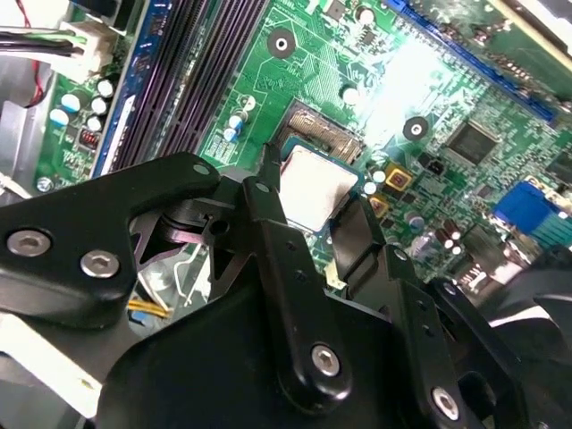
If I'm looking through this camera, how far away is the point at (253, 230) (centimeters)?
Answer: Looks like 9.5 centimeters.
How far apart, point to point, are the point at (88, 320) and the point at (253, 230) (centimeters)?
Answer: Around 4.4 centimeters.
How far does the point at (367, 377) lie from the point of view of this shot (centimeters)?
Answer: Estimated at 7.4 centimeters.
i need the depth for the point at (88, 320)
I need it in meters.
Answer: 0.063 meters, roughly.
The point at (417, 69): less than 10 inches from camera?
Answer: yes
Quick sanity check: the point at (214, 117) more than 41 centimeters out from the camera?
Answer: no
